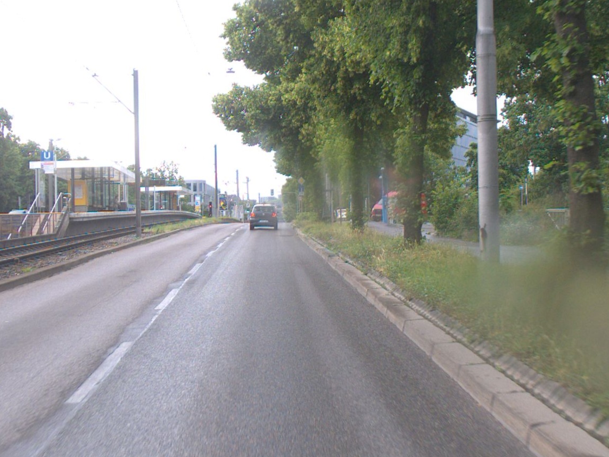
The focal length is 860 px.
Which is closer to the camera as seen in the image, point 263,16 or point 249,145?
point 263,16

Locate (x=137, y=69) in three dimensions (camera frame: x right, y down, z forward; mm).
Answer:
(-7735, -7013, 39437)

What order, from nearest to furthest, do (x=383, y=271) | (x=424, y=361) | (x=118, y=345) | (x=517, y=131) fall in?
(x=424, y=361) < (x=118, y=345) < (x=383, y=271) < (x=517, y=131)

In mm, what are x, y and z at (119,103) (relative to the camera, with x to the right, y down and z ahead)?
(-8616, -5557, 39597)

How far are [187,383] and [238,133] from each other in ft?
143

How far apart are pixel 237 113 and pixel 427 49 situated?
32.4 m

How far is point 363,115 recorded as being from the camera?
95.5ft

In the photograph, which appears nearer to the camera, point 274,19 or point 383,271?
point 383,271

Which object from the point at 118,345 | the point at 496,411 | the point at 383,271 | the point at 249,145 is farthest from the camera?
the point at 249,145

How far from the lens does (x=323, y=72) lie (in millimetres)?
28478

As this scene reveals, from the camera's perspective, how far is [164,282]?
17.1 meters

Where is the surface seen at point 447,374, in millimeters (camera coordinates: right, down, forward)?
(1327, 1291, 8061)

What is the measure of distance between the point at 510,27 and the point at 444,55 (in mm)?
2273

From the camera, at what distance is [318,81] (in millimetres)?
30289

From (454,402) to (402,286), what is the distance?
6.18 meters

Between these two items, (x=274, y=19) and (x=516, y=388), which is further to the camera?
(x=274, y=19)

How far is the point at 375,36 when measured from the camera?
19.6m

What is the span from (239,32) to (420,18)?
44.9 feet

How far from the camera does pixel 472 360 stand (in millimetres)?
7856

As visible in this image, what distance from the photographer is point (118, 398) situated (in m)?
6.92

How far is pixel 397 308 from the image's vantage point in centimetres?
1161

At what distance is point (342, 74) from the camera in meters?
27.8

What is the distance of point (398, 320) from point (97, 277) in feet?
30.5
